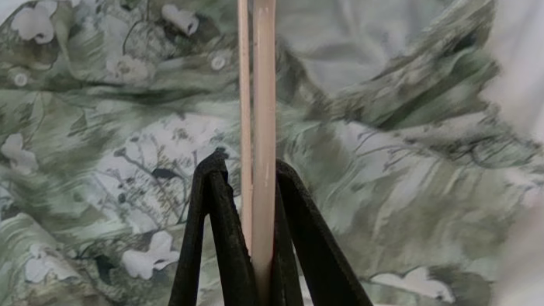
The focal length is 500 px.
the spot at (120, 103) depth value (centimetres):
41.4
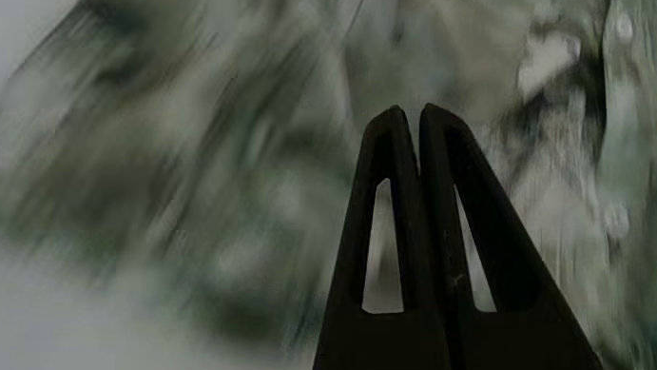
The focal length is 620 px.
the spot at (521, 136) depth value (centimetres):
28.5
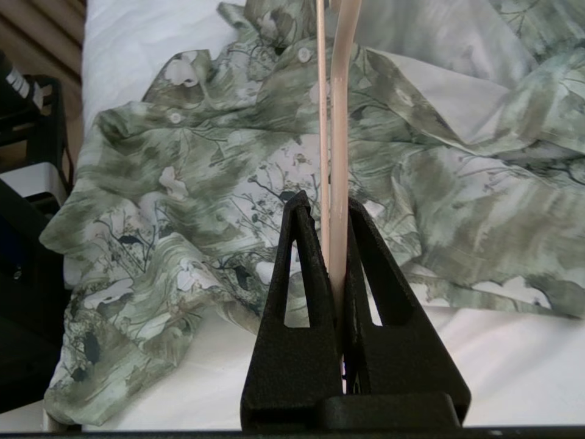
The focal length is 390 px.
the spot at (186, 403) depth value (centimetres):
32.1
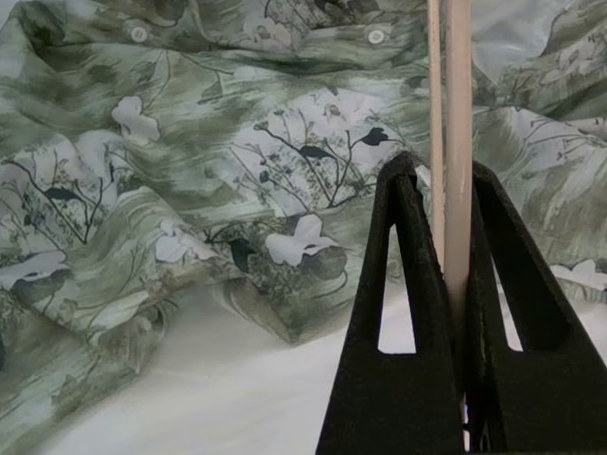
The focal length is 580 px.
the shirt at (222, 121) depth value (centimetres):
43.6
